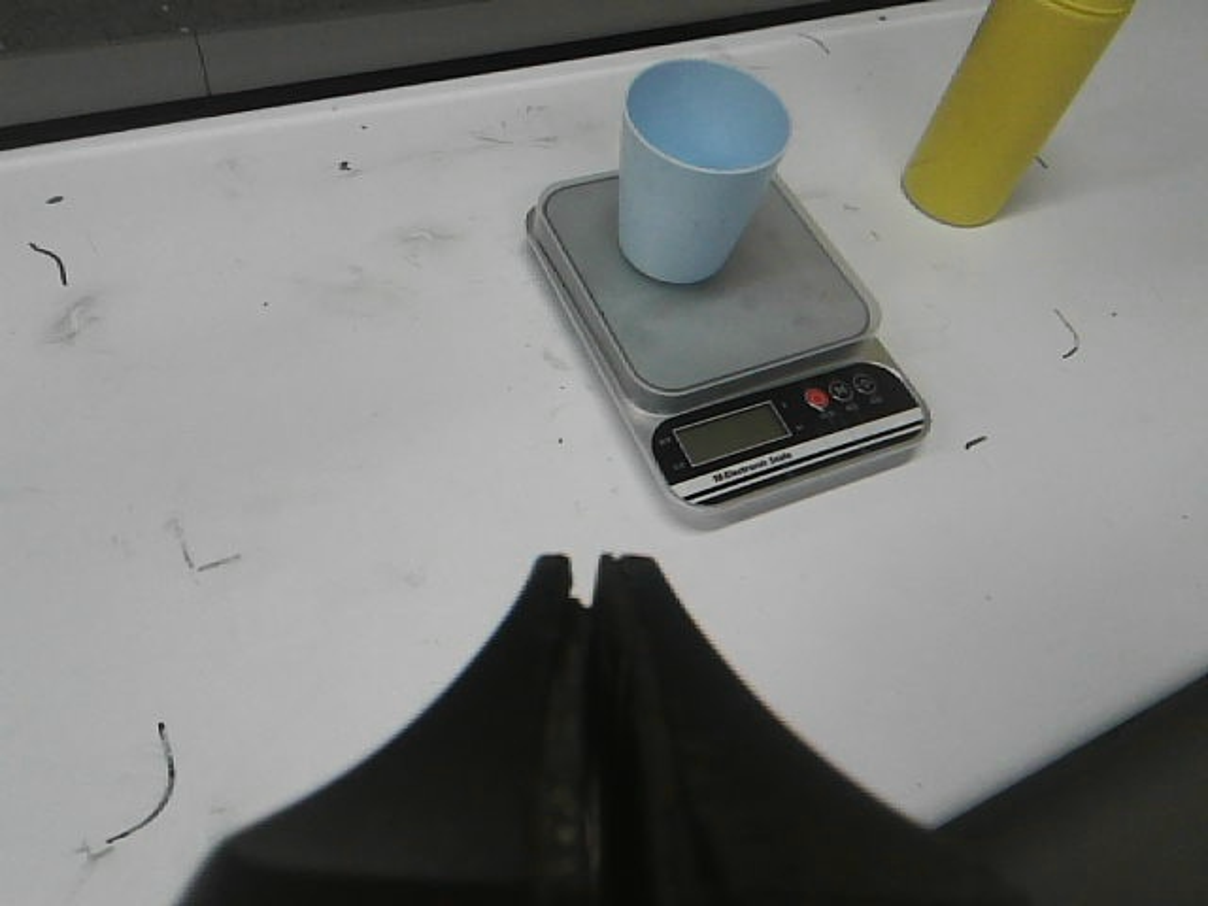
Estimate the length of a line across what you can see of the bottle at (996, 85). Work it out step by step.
Actual span ≈ 6.1 cm
Edge pixels: (962, 63), (1055, 124)
Span in pixels = sqrt((1055 - 962)^2 + (124 - 63)^2) = 111 px
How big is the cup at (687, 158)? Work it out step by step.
Actual span ≈ 10.1 cm
Edge pixels: (636, 267), (732, 66)
Span in pixels = sqrt((732 - 636)^2 + (267 - 66)^2) = 223 px
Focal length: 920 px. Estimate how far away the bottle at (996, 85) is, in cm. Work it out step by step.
Depth = focal length * actual span / span in pixels = 920 * 6.1 / 111 = 50.6 cm
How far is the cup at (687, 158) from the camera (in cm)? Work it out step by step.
Depth = focal length * actual span / span in pixels = 920 * 10.1 / 223 = 41.7 cm
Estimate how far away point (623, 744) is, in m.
0.090
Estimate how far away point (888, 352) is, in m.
0.478
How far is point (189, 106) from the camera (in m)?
0.538
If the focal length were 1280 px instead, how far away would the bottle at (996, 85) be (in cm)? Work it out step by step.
Depth = focal length * actual span / span in pixels = 1280 * 6.1 / 111 = 70.3 cm
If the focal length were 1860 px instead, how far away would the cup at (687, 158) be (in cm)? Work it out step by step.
Depth = focal length * actual span / span in pixels = 1860 * 10.1 / 223 = 84.2 cm
